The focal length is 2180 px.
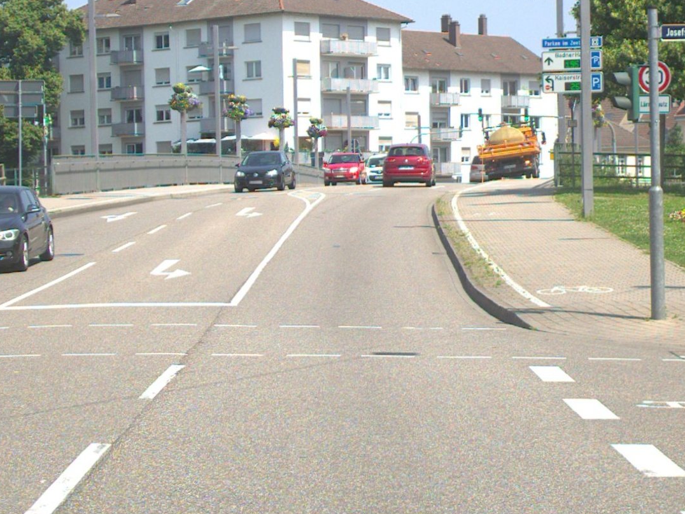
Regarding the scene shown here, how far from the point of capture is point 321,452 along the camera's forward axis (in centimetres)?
1330

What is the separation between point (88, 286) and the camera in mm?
32562

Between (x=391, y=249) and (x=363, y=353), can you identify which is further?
(x=391, y=249)

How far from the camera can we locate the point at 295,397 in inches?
667

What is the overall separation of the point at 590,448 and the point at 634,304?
43.4ft

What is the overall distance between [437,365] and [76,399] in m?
4.41

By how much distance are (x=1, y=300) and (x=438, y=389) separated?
546 inches

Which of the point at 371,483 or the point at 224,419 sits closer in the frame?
the point at 371,483

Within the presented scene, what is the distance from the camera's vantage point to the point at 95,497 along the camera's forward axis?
444 inches

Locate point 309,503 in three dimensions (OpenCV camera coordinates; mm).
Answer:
(-168, 1241, 11085)

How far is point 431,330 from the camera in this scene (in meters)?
24.7

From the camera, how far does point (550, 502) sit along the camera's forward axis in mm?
11227

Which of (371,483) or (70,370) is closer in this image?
(371,483)

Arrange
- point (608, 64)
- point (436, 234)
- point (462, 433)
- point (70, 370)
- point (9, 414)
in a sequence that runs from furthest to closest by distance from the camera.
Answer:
point (608, 64), point (436, 234), point (70, 370), point (9, 414), point (462, 433)

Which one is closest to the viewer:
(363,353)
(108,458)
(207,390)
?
(108,458)

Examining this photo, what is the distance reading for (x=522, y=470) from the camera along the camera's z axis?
40.7 feet

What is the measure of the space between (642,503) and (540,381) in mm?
7174

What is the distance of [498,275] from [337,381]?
48.8 ft

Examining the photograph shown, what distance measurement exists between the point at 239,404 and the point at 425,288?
16.2 metres

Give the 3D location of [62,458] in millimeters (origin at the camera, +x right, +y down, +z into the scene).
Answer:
(-1665, 1191, 12974)

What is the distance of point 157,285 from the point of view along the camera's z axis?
32.3 metres

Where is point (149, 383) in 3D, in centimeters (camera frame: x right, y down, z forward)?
(-159, 103, 1793)

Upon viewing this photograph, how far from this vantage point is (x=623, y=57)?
53.4 meters
